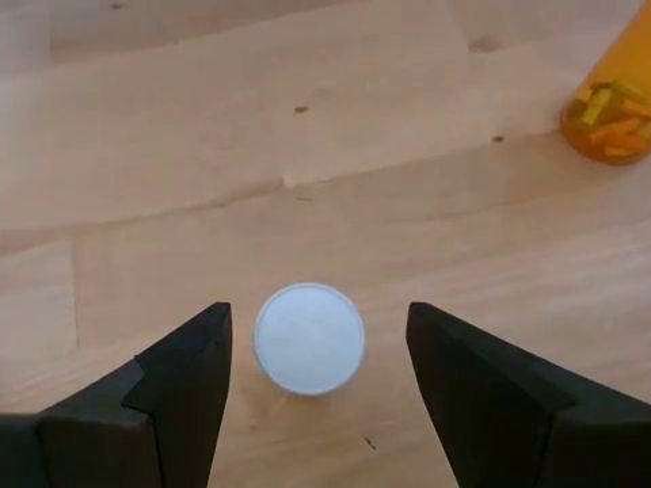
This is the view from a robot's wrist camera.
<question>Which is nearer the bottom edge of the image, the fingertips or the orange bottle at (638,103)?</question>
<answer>The fingertips are nearer the bottom of the image than the orange bottle at (638,103).</answer>
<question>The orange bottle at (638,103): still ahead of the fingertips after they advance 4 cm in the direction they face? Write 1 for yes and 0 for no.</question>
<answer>1</answer>
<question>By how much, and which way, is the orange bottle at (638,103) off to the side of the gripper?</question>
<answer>I'd say 4.5 in right.</answer>
